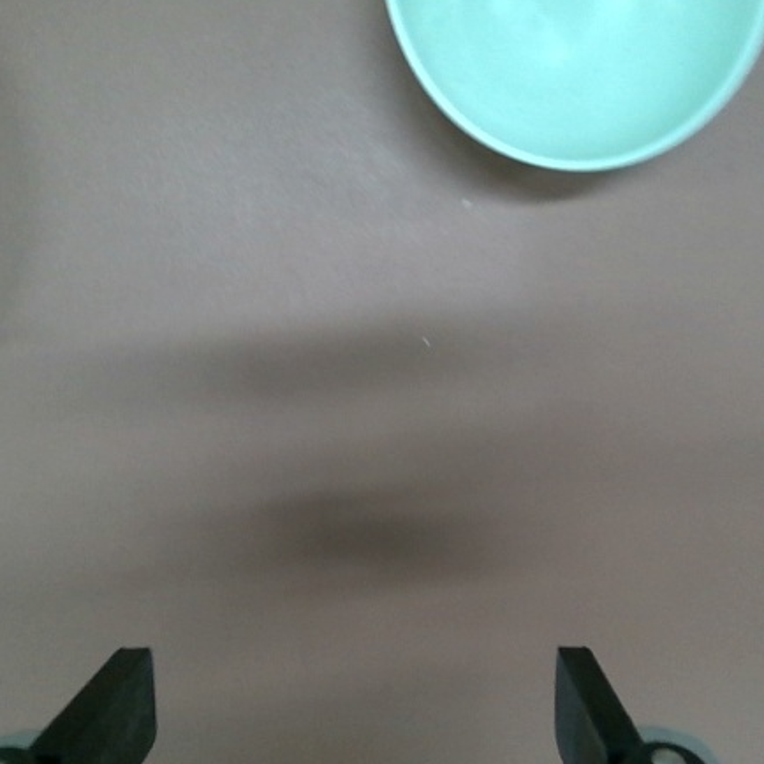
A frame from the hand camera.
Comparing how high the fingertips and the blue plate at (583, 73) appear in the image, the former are lower.
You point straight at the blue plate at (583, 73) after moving 0.083 m right and 0.184 m up.
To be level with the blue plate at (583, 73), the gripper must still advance 0.121 m.
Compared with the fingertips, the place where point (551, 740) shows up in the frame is lower.
